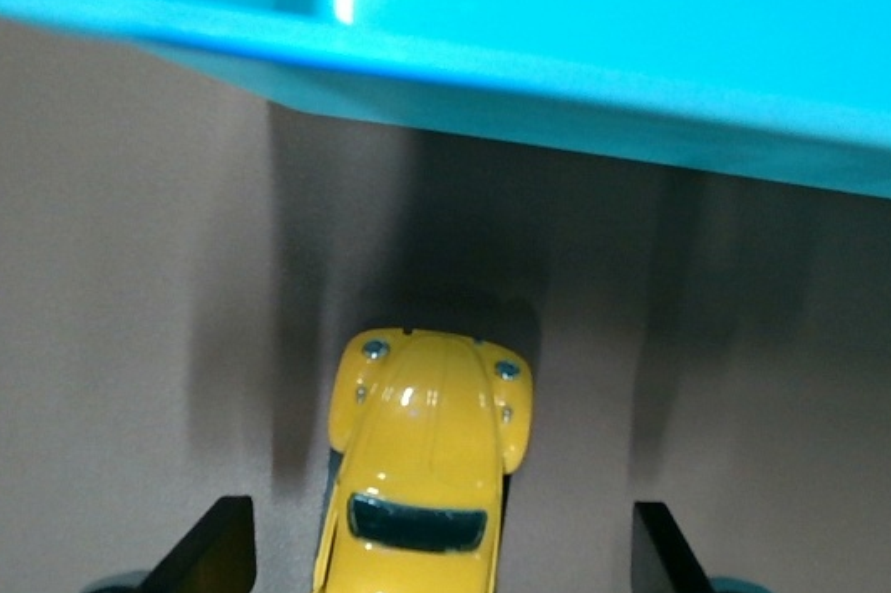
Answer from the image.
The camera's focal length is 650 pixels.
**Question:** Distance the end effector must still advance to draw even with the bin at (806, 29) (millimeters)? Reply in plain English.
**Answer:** Along the gripper's pointing direction, the bin at (806, 29) lies ahead of the fingertips by 40 mm.

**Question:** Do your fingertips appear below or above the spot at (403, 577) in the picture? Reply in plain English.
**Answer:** The fingertips appear above the spot at (403, 577) in the picture.

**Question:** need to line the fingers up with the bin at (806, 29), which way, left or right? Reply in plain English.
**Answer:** The bin at (806, 29) lies to the gripper's right.

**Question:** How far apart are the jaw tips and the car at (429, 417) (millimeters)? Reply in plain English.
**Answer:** Right now, the car at (429, 417) is 29 mm from the gripper tips.

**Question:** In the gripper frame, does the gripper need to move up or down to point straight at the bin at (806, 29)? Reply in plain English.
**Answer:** In gripper coordinates, pointing straight at the bin at (806, 29) requires the gripper to move up.

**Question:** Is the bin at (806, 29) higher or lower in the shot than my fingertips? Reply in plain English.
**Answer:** The bin at (806, 29) is higher in the shot.

